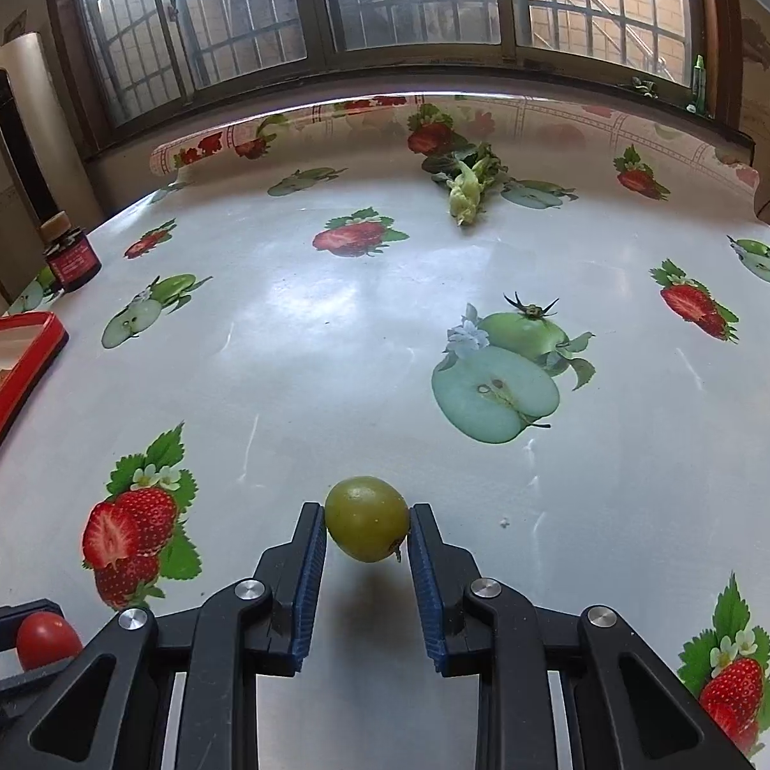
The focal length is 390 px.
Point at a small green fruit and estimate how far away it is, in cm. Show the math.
Location: (367, 527)
Edge pixels: (367, 476), (367, 562)
Apparent size = 562 - 476 = 86 px
Physical size ≈ 2.7 cm
Depth = focal length × physical size / apparent size = 390 × 2.7 / 86 = 12.2 cm
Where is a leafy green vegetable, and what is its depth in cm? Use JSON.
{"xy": [466, 185], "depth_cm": 27.3}
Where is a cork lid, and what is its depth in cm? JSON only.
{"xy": [56, 226], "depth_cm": 29.2}
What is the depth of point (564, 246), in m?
0.25
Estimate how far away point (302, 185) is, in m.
0.40
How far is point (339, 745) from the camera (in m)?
0.09
